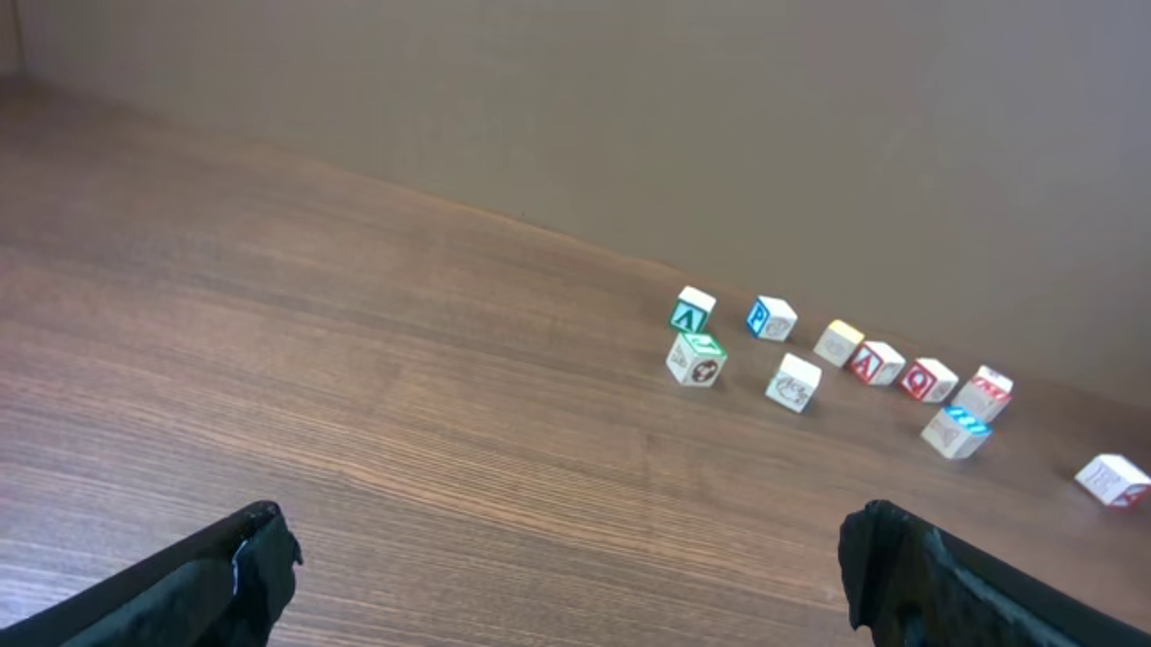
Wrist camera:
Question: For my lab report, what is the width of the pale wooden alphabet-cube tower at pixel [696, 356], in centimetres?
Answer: 3.9 cm

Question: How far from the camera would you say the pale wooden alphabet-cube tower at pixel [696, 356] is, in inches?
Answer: 17.1 in

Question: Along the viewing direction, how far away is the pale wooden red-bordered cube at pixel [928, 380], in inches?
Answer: 21.0 in

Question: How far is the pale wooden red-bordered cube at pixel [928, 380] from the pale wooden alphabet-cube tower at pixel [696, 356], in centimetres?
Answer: 25.5 cm

